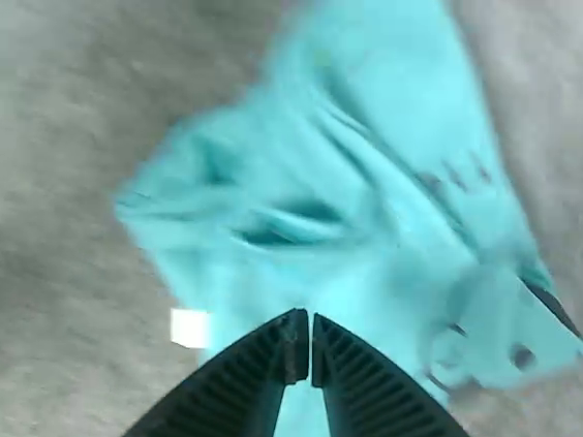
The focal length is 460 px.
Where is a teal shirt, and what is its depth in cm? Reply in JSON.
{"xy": [341, 207], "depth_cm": 18.3}
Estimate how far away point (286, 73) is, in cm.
16.6
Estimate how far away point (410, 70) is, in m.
0.168
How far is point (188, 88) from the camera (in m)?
0.166
